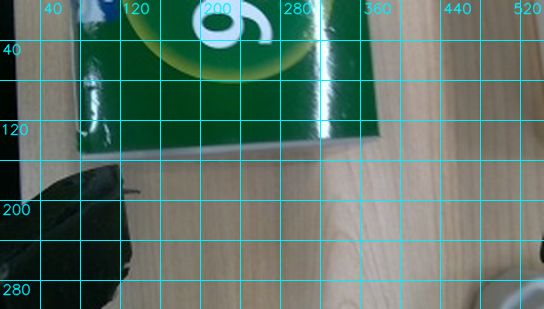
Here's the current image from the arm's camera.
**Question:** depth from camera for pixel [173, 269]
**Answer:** Roughly 174 millimeters.

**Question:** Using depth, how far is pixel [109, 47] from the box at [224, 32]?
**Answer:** About 27 millimeters.

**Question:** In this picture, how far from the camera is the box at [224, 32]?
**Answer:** Maybe 105 millimeters.

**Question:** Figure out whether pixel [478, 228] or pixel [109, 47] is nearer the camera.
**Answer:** Pixel [109, 47] is the nearer one.

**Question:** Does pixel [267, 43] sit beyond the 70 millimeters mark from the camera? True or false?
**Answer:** true

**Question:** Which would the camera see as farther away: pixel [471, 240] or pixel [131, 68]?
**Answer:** The more distant is pixel [471, 240].

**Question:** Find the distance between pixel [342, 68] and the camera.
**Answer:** 109 millimeters.

